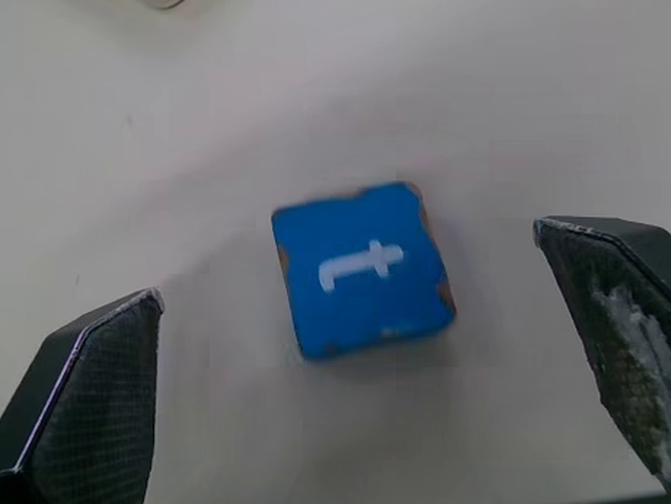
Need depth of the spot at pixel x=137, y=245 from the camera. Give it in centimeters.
roughly 11.7 cm
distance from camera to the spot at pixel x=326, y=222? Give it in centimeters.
roughly 10.8 cm
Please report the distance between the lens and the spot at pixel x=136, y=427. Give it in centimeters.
roughly 8.4 cm
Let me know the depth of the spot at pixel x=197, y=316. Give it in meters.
roughly 0.112 m
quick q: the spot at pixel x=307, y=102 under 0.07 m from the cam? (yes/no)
no
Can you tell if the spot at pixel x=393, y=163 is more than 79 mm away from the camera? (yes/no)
yes
